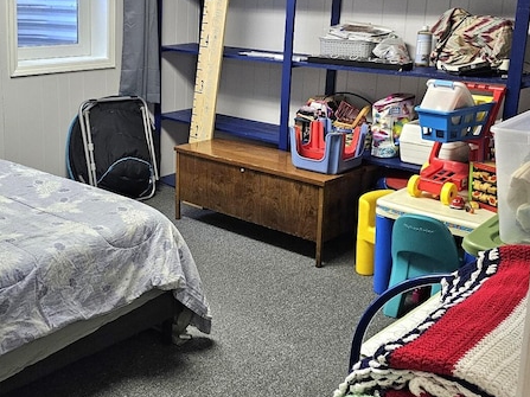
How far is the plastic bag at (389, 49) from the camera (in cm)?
371.9
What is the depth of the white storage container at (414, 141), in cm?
361.9
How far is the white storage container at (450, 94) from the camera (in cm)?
307.8
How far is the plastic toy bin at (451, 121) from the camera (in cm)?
308.0
